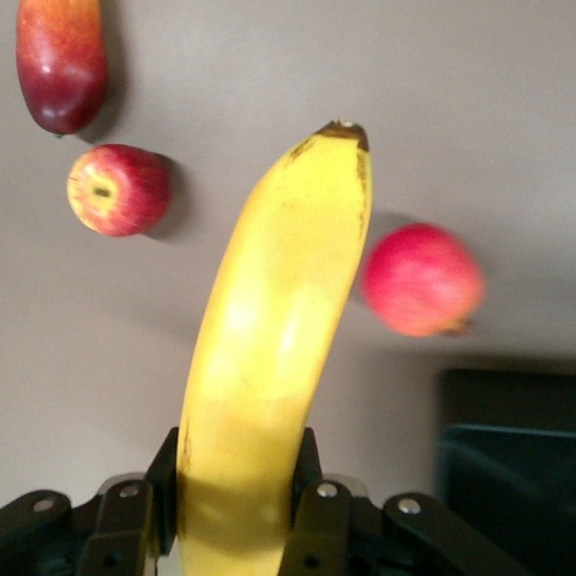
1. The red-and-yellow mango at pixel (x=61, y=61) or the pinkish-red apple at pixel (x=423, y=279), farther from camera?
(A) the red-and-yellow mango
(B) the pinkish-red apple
A
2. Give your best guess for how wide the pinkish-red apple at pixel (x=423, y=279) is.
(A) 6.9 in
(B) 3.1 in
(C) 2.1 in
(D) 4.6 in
B
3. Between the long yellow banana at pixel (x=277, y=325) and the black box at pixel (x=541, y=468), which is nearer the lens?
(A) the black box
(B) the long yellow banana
B
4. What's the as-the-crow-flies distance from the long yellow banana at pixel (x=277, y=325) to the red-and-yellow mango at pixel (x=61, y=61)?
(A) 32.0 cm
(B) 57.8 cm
A
